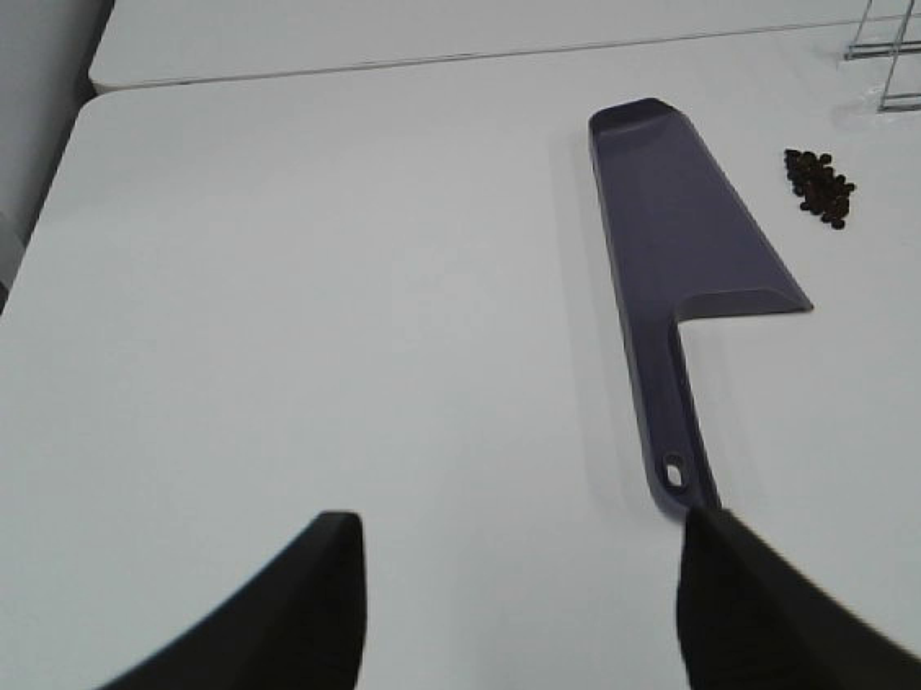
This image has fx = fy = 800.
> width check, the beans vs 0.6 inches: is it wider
yes
